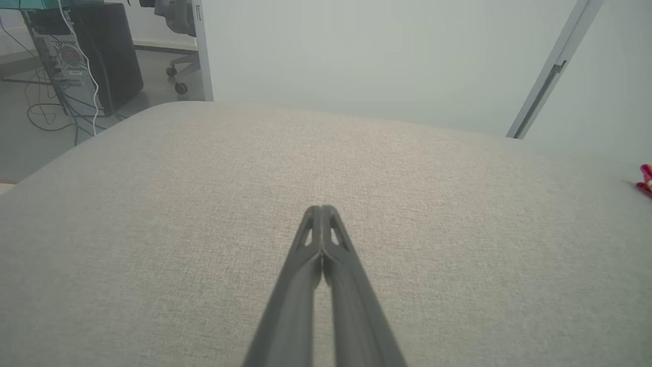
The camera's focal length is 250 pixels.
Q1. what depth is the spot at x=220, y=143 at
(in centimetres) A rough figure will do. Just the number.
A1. 34

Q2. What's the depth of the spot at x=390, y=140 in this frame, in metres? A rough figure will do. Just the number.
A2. 0.39

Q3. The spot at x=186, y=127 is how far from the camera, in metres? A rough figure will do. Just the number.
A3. 0.37

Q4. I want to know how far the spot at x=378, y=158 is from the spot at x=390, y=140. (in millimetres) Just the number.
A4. 70

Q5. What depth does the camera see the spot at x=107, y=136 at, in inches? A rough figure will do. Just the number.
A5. 14

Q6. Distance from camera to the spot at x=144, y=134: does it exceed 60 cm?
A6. No

